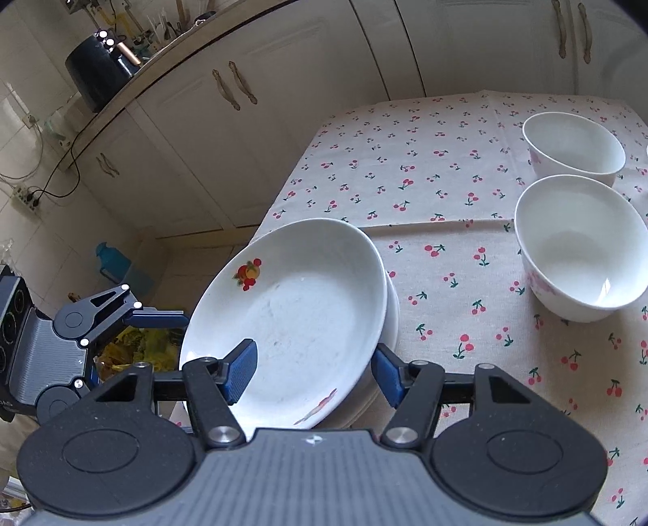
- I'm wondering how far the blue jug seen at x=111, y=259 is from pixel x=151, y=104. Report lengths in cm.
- 87.6 centimeters
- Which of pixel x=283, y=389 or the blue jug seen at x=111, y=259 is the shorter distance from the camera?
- pixel x=283, y=389
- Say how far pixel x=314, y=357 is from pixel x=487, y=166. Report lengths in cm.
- 26.2 centimeters
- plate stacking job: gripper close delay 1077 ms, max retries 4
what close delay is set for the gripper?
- 1077 ms
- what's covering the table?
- white cloth with a small cherry print
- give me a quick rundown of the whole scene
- A kitchen seen at a tilt, with white cabinets and a countertop along the back. A table in front holds two white bowls on the right and a couple of stacked white plates, the top one with a red flower decoration. Black and blue gripper parts fill the bottom edge.
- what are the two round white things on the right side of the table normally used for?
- holding food or soup
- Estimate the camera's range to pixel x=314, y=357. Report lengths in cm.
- 18.9 centimeters
